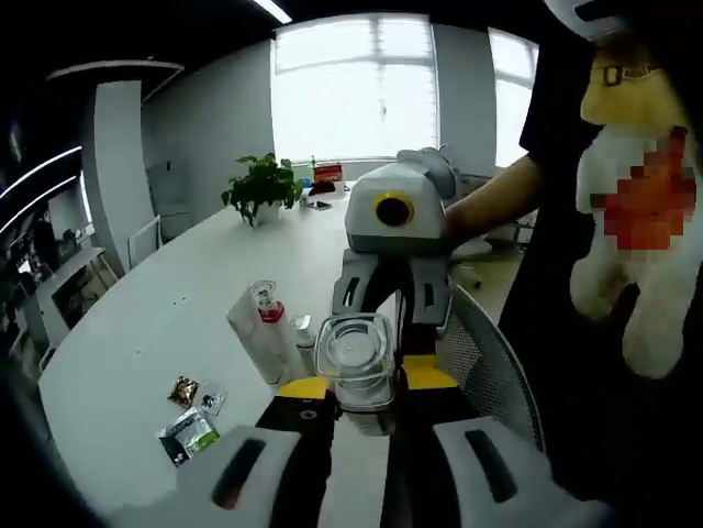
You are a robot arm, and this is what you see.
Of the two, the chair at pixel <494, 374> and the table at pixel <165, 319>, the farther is the table.
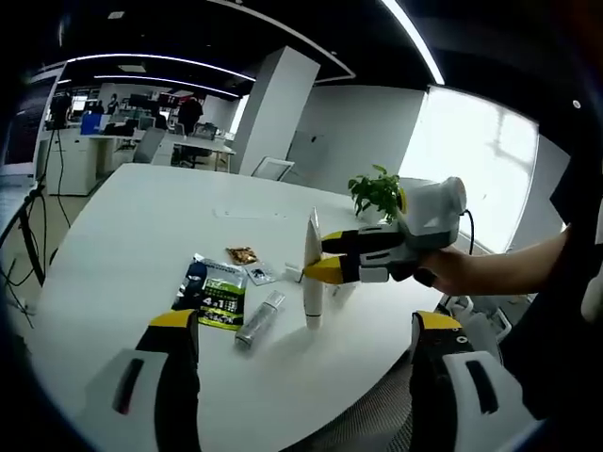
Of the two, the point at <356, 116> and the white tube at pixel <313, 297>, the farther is the point at <356, 116>.
